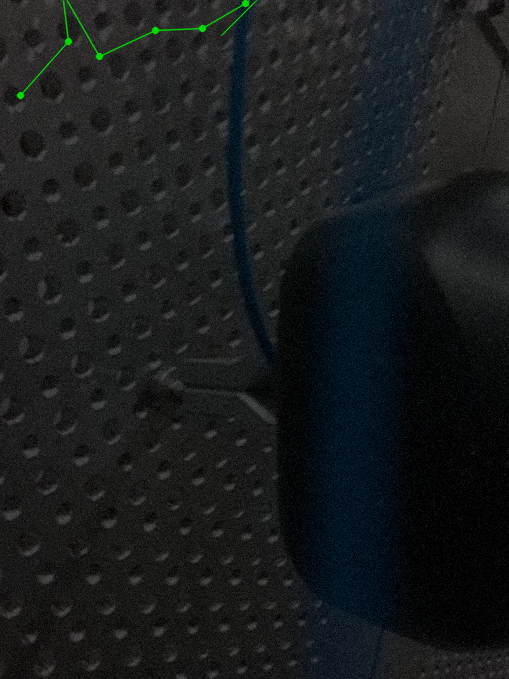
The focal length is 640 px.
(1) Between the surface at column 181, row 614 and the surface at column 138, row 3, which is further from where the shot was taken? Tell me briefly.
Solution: Looks like the surface at column 181, row 614.
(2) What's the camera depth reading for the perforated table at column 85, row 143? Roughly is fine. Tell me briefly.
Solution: Roughly 21 cm.
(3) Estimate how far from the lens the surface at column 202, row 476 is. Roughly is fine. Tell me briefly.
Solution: Maybe 27 cm.
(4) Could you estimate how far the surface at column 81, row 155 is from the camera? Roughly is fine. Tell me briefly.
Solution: 21 cm.
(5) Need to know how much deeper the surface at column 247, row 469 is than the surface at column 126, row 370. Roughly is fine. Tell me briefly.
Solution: Around 6 cm deeper.
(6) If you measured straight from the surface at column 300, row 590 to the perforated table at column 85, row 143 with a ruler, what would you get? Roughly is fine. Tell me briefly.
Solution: Roughly 24 cm in a straight line.
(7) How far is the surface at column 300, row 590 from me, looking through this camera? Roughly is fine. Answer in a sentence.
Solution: That's 33 cm.
